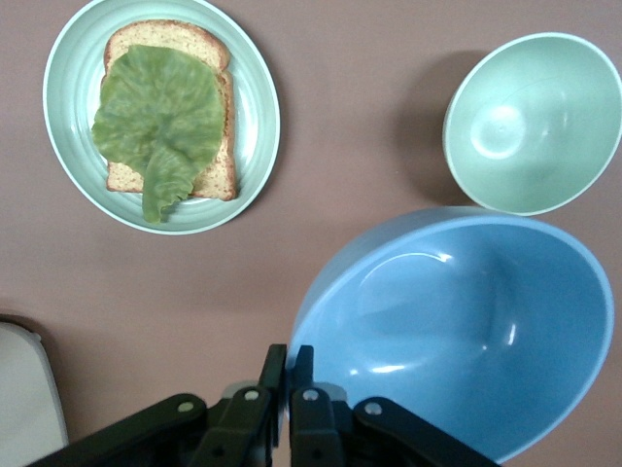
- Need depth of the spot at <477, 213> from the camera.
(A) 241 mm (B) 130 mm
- B
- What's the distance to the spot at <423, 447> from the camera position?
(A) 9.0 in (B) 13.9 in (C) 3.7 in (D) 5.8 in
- C
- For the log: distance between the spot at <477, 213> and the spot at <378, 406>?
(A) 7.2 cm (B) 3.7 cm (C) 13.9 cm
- A
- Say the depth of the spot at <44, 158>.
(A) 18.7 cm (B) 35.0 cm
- B
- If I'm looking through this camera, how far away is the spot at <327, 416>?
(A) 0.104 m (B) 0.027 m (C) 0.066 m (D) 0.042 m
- A
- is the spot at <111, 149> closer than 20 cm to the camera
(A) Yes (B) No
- B
